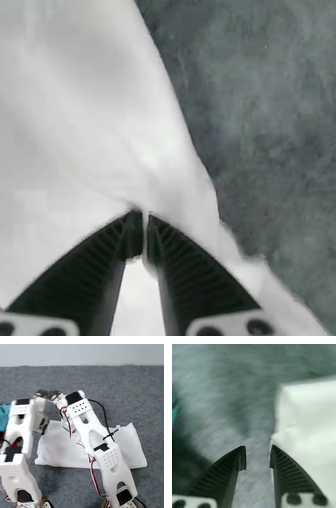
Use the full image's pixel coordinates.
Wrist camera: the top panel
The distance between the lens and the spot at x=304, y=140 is 0.16 metres.
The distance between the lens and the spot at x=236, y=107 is 0.15 metres.
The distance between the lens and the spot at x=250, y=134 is 0.15 metres.
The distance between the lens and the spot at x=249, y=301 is 0.08 metres.
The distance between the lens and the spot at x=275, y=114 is 0.15 metres.
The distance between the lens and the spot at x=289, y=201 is 0.17 metres.
